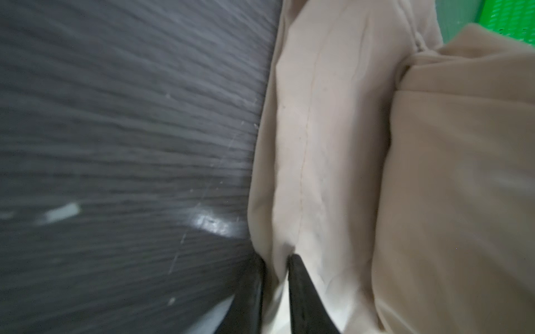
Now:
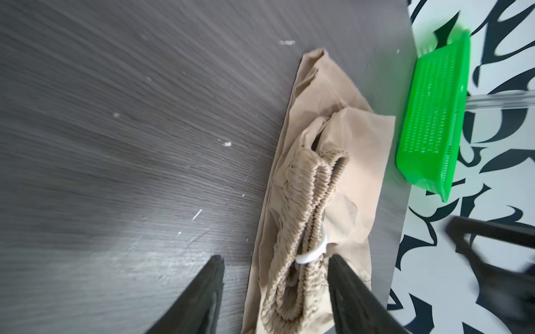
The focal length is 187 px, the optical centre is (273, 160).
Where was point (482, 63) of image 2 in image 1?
out of view
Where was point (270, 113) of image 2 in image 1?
[220, 78]
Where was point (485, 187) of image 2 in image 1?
out of view
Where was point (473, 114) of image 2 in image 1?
out of view
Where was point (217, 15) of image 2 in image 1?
out of view
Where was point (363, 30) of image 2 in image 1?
out of view
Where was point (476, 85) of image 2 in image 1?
out of view
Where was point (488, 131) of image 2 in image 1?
out of view
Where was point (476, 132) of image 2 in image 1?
out of view
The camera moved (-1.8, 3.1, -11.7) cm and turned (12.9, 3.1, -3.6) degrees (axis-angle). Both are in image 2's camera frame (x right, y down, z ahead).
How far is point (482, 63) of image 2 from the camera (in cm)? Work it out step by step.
Match in image 1: out of view, so can't triangulate
Depth: about 53.5 cm
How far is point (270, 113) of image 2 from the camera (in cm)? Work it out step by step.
Match in image 1: (220, 78)
Lens distortion: small
With the camera's turn undone = (220, 78) rotated by (-12.9, -3.1, 3.6) degrees = (217, 120)
Parallax in x = 217 - 270 = -53 px
Pixels from centre = 217 - 273 = -56 px
Depth = (focal length * move right - pixels from centre * move ahead) / parallax = (187 * (-1.8) - (-56) * (-11.7)) / (-53) = (-336.6 - 655.2) / (-53) = -991.8 / (-53) = 18.7 cm
